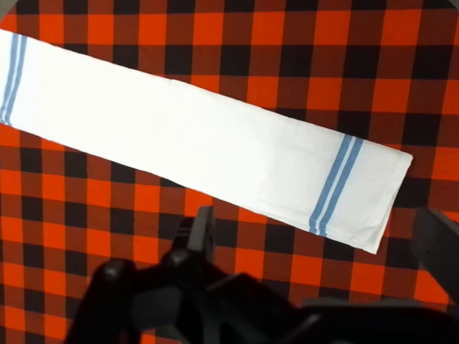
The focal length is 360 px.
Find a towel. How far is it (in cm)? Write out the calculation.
Position in the image: (301, 173)
Edge pixels: (163, 177), (194, 86)
Size in the image = √((194 − 163)² + (177 − 86)²) = 96 px
Actual size ≈ 13.8 cm
Distance from the camera = focal length × actual size ÷ size in the image = 360 × 13.8 ÷ 96 = 51.8 cm
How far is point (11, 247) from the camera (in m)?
0.62
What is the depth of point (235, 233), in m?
0.53
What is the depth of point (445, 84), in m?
0.44
